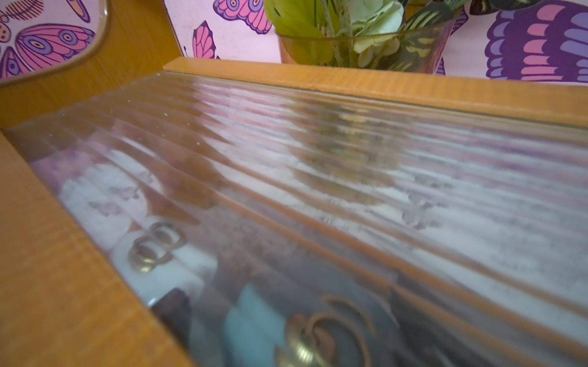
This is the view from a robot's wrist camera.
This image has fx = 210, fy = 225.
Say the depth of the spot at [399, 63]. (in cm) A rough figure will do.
18 cm
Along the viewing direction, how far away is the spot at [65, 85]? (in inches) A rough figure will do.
5 in
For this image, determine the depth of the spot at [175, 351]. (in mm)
50 mm
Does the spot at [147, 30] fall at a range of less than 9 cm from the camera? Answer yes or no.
no
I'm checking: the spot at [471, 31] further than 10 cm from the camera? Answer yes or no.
yes
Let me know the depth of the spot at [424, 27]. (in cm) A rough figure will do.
18 cm
